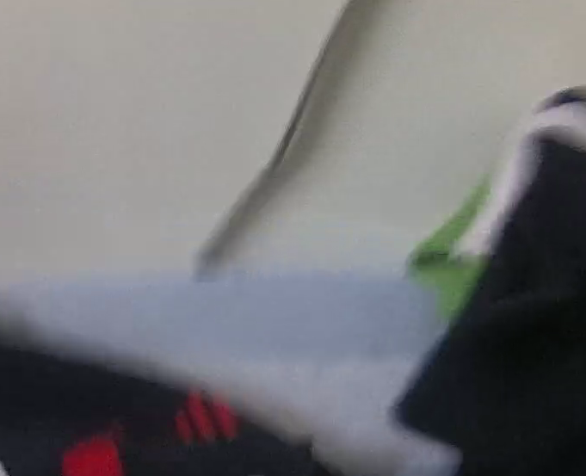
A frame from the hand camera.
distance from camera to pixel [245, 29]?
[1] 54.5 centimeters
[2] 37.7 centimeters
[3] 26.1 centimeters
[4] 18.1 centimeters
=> [3] 26.1 centimeters
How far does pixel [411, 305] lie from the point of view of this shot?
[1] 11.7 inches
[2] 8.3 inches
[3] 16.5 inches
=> [1] 11.7 inches
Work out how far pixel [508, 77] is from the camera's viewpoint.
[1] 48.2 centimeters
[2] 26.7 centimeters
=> [2] 26.7 centimeters
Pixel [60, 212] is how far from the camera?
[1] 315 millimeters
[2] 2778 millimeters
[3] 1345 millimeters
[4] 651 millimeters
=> [1] 315 millimeters
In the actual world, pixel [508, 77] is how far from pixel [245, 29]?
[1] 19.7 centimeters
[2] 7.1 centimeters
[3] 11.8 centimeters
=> [3] 11.8 centimeters
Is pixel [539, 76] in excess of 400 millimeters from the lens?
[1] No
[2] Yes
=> [1] No
